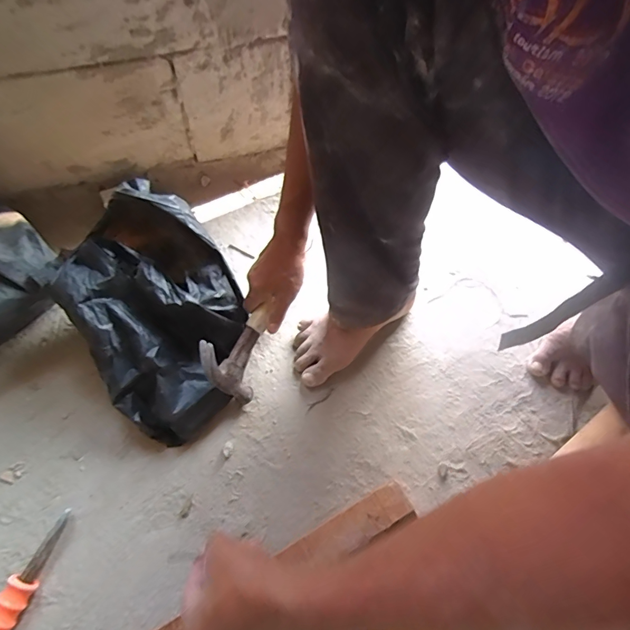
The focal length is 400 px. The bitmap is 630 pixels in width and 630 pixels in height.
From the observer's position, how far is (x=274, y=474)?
0.53 m

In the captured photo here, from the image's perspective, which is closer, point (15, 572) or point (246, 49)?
point (15, 572)

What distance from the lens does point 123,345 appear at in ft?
1.66

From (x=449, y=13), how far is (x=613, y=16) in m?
0.08

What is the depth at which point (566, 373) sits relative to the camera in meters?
0.59

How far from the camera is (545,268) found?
65.0 centimetres

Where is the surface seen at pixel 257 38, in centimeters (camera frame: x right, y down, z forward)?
(-8.3, -40.1, 57.7)

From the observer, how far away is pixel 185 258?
0.65 m

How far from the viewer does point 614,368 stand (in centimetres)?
48.2

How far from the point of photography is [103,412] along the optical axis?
0.55 meters

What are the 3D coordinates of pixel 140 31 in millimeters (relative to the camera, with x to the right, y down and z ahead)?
(-234, -379, 533)

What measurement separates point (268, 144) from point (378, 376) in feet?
1.57

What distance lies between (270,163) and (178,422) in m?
0.51

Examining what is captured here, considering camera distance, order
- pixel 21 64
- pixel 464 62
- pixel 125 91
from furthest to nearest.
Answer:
pixel 125 91 > pixel 21 64 > pixel 464 62

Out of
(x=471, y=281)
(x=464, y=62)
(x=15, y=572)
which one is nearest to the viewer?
(x=464, y=62)

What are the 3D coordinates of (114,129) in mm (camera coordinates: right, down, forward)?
(-322, -299, 639)

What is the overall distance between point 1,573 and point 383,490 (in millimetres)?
457

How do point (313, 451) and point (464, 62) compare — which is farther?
point (313, 451)

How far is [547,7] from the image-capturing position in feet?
0.60

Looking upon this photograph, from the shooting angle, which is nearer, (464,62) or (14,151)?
(464,62)

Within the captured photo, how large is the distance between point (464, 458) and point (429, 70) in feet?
1.59

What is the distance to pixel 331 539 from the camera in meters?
0.47

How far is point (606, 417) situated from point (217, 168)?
0.74 metres
